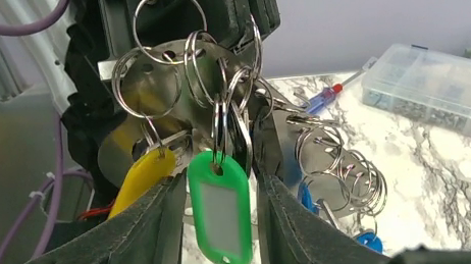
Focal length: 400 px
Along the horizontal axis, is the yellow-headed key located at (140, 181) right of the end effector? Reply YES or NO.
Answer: NO
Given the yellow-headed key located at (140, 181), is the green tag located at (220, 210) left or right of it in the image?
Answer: right
